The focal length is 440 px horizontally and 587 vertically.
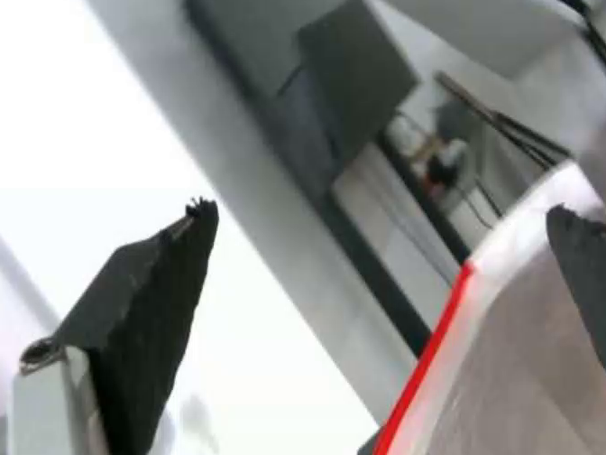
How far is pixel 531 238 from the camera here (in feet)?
0.939

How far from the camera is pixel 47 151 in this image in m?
0.949

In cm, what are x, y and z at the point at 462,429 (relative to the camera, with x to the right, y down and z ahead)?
(10.5, 10.0, 28.1)

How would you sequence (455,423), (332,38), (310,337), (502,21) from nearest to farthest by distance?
(455,423) < (310,337) < (332,38) < (502,21)

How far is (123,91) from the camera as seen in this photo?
2.800ft

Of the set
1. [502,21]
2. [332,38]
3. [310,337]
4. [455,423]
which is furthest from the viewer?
[502,21]

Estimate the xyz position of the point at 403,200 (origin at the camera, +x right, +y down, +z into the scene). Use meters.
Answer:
(0.327, -0.064, 1.398)

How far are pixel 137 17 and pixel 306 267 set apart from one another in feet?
1.709

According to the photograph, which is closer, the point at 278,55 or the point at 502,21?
the point at 278,55

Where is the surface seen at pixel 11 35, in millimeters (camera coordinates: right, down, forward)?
(-562, -279, 902)

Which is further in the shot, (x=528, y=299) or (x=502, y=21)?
(x=502, y=21)

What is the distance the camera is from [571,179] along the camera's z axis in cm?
26.7

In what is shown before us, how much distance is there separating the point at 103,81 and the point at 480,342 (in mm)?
800

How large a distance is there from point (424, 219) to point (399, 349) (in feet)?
1.665

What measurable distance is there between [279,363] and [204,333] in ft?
0.569

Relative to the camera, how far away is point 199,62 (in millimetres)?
1009

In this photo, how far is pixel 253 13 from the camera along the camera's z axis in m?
0.860

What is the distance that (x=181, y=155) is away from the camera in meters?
0.846

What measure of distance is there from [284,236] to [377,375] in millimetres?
298

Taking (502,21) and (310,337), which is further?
(502,21)

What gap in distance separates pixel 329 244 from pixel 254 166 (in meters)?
0.217

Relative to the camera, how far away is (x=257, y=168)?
973 millimetres

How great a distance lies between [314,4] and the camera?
3.582 ft
